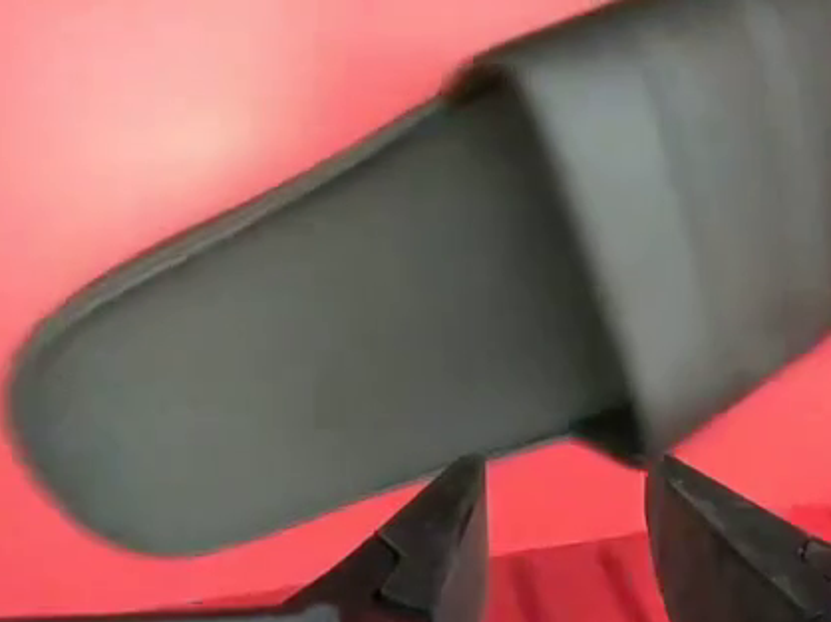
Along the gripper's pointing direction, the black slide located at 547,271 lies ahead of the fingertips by 3.7in.
